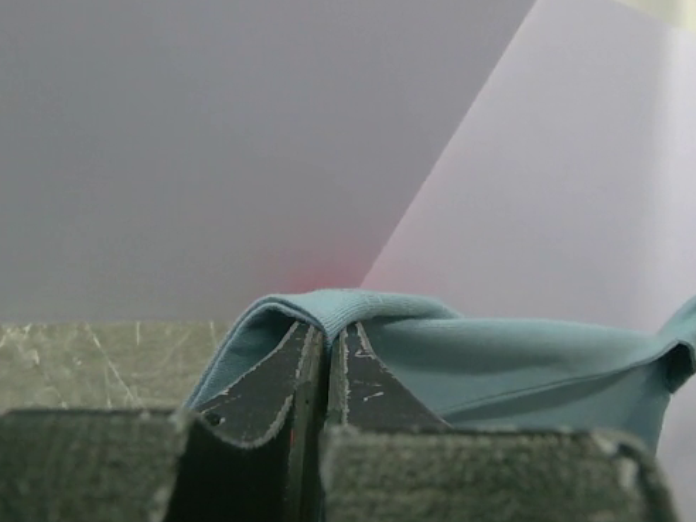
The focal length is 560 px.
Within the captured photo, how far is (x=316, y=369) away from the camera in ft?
0.324

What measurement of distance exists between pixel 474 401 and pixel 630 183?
0.830 metres

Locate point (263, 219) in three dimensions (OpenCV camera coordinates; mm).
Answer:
(-156, -76, 1031)

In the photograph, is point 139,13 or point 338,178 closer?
point 139,13

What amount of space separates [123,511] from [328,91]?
0.942 m

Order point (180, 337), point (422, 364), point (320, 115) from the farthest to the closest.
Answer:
point (180, 337)
point (320, 115)
point (422, 364)

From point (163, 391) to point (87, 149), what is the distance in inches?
15.62

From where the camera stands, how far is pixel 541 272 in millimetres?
1011

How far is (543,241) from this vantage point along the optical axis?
3.317ft

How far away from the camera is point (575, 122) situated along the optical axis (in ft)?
3.227

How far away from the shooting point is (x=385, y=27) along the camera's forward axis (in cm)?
90.6

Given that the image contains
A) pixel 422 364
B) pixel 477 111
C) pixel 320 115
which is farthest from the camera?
pixel 477 111

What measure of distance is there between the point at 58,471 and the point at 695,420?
3.096 feet

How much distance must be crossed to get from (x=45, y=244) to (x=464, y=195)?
0.765 metres

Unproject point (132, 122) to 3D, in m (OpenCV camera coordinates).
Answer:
(-0.303, -0.195, 0.778)

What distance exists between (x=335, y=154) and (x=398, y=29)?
0.244 meters

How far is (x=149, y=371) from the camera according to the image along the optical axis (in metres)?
0.925

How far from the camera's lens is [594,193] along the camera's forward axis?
952 mm

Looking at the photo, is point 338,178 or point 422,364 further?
point 338,178

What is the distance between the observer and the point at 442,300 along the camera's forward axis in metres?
1.160

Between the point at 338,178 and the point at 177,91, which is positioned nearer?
the point at 177,91

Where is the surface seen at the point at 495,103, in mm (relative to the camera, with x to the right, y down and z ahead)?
(296, -314, 1097)

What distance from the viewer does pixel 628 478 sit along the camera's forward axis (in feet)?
0.103
